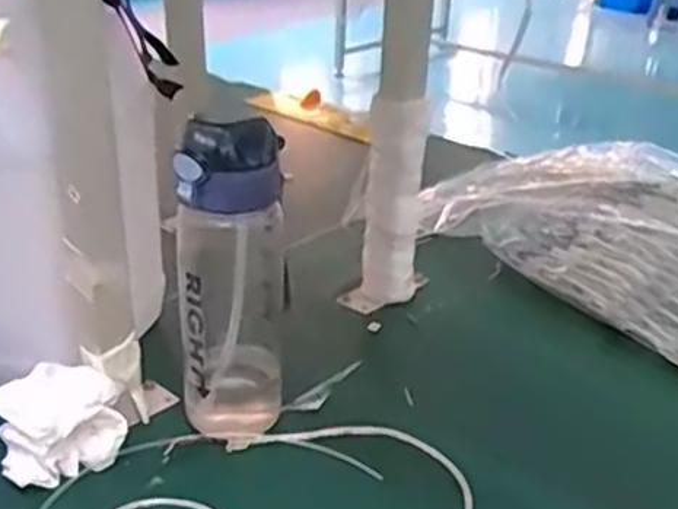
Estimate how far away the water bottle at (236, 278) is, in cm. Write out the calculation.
Edge pixels: (228, 121), (238, 439)
True size ≈ 22.9 cm
Apparent size = sqrt((238 - 228)^2 + (439 - 121)^2) = 318 px
Focal length ≈ 830 px
Depth = focal length * true size / apparent size = 830 * 22.9 / 318 = 59.8 cm
